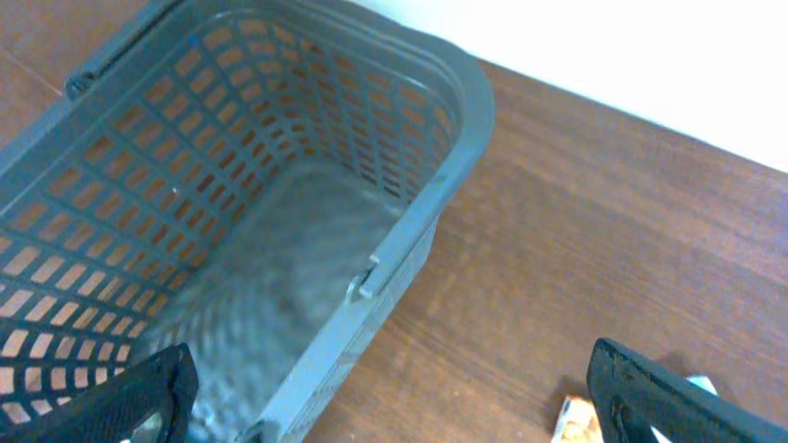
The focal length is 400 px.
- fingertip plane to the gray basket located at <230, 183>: 37.7 cm
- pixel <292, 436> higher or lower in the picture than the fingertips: lower
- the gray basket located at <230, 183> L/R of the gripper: left
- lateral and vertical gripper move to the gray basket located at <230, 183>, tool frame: left: 19.7 cm, down: 9.6 cm
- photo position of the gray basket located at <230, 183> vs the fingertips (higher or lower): higher
